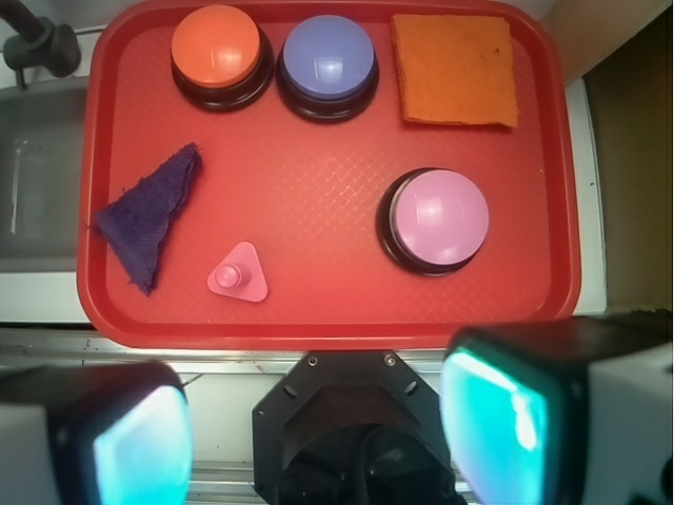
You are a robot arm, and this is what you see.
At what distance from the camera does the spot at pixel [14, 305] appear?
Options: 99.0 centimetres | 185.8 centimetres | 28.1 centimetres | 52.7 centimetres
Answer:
28.1 centimetres
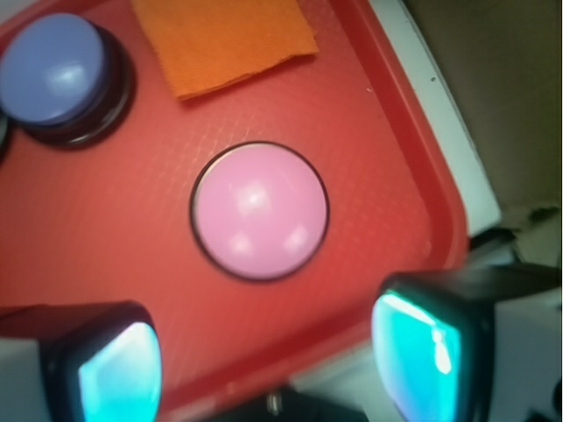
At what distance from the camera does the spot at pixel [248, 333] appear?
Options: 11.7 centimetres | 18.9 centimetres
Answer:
18.9 centimetres
